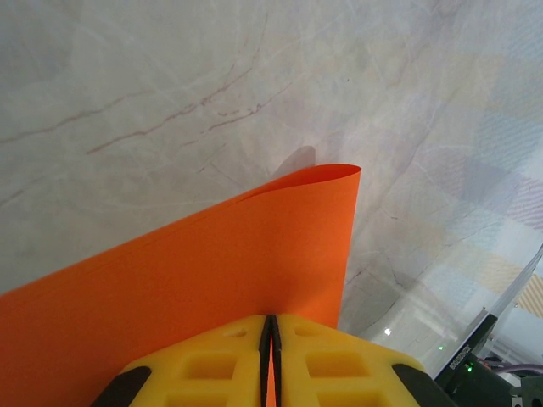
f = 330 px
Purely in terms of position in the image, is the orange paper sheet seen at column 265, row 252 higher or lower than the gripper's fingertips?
higher
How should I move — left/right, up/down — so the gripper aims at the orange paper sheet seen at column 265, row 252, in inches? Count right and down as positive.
[0.0, -1.1]
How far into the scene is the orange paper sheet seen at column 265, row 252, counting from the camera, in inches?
3.0
